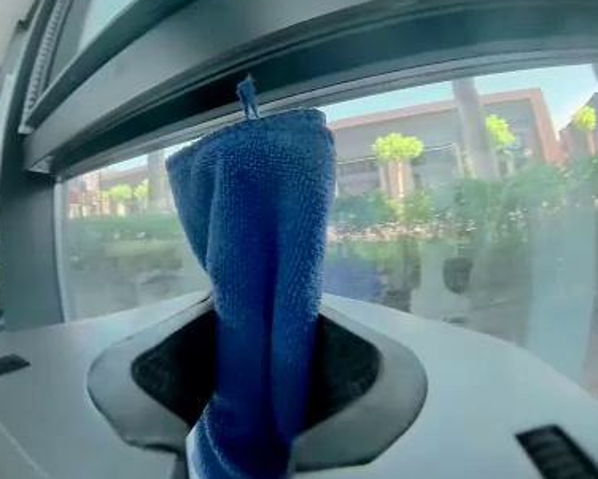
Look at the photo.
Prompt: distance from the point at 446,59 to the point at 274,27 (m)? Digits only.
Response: 0.120

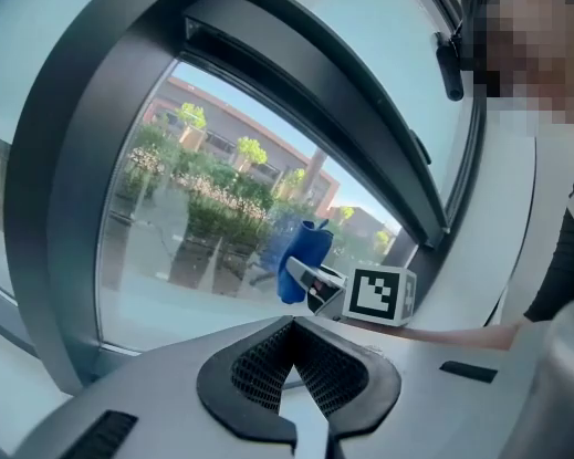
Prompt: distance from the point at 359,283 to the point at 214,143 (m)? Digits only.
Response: 0.287

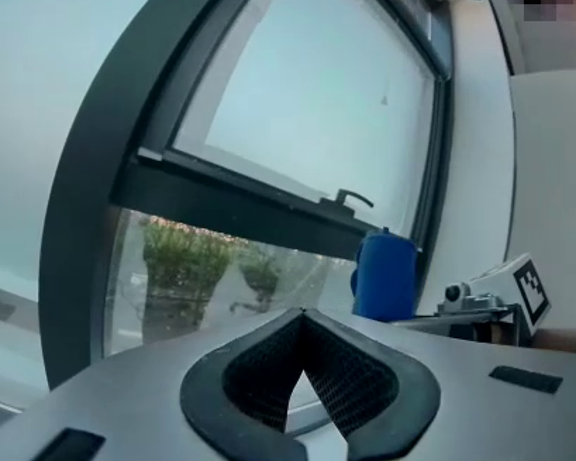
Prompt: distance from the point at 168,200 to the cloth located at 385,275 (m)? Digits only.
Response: 0.302

